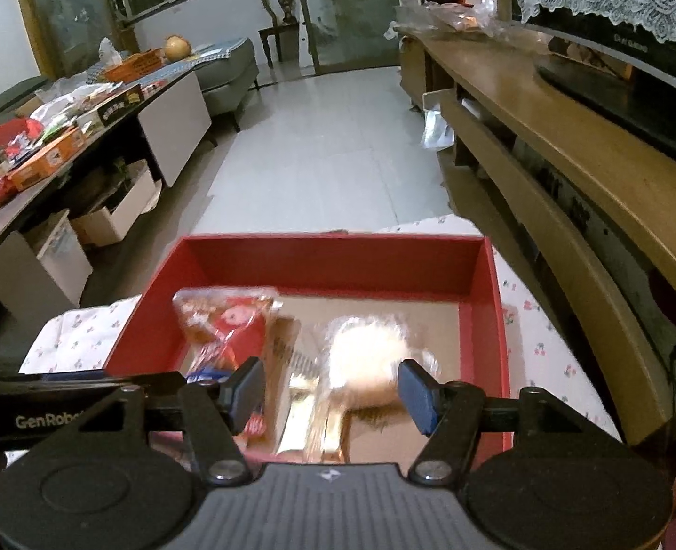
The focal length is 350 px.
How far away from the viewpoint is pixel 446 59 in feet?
1.878

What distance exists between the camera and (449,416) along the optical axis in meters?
0.076

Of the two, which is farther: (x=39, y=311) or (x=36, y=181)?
(x=36, y=181)

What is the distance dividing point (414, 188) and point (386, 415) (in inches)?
32.17

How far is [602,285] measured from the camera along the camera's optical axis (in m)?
0.245

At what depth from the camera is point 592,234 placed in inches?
11.92

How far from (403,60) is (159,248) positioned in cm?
114.7

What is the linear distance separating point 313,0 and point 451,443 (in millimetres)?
2728

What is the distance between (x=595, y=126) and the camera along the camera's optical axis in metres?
0.307

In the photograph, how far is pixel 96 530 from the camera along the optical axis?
32mm

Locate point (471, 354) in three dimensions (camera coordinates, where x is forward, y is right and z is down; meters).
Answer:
(0.266, 0.109, 0.064)

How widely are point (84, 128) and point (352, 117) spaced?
1.113m

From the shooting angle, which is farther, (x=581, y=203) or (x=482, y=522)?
(x=581, y=203)

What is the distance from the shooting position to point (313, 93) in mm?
1847

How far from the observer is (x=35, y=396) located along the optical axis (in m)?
0.074

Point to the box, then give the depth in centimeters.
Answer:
(491,306), 22.6 centimeters

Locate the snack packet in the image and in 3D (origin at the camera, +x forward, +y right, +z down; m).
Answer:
(228, 329), at (0.258, -0.084, 0.042)

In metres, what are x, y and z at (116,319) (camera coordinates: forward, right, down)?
(0.349, -0.257, 0.049)

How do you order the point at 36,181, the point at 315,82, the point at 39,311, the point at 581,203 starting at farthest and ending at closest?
the point at 315,82, the point at 36,181, the point at 39,311, the point at 581,203

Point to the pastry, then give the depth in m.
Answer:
[367, 358], 0.232 m

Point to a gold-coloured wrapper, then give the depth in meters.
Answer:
[322,421], 0.236 meters
